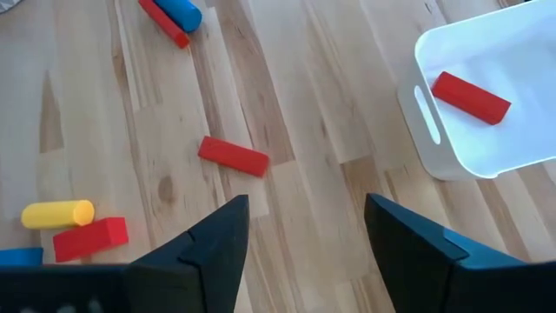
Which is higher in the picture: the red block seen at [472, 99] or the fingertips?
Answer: In the picture, the red block seen at [472, 99] appears higher than the fingertips.
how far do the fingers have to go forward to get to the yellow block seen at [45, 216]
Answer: 16.0 centimetres forward.
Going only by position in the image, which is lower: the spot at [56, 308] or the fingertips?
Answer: In the image, the spot at [56, 308] appears lower than the fingertips.
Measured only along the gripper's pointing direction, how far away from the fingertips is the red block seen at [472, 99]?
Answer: 20.8 centimetres forward.
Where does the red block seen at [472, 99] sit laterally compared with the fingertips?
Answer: Should be 19.3 centimetres to the right.
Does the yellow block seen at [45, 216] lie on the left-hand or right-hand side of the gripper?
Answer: Left, that's it.
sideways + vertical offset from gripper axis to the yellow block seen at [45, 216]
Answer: It's 26.5 centimetres to the left and 10.7 centimetres down in the gripper's frame.
